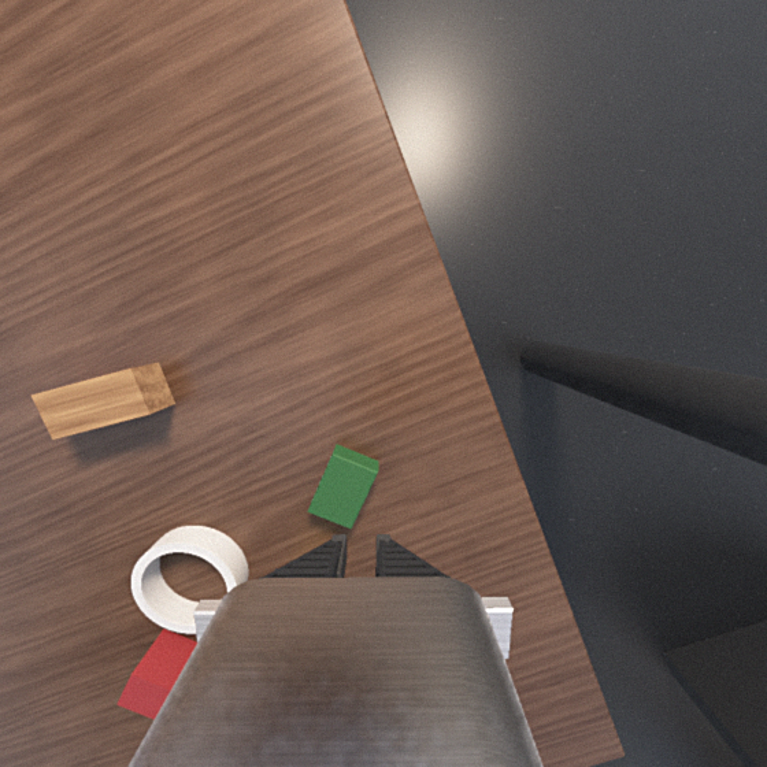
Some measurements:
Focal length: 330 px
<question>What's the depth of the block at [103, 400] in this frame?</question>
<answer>24.5 cm</answer>
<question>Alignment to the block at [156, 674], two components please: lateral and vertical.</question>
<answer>18.9 cm to the left, then 19.7 cm down</answer>
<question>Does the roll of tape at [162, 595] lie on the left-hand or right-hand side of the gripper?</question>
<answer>Left</answer>
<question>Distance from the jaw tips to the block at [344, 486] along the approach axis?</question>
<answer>9.8 cm</answer>
